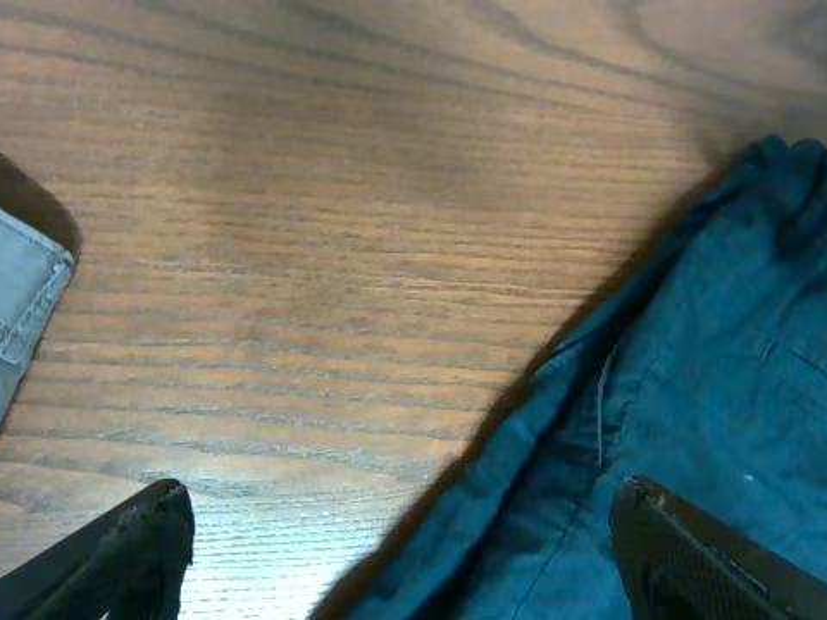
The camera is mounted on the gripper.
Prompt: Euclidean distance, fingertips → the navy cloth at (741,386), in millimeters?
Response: 262mm.

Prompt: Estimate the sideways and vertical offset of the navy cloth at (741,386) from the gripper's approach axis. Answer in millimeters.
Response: Right: 176mm; down: 91mm.

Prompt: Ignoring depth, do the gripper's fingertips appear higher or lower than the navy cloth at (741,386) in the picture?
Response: Lower.

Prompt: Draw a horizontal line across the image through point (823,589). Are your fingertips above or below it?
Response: Above.

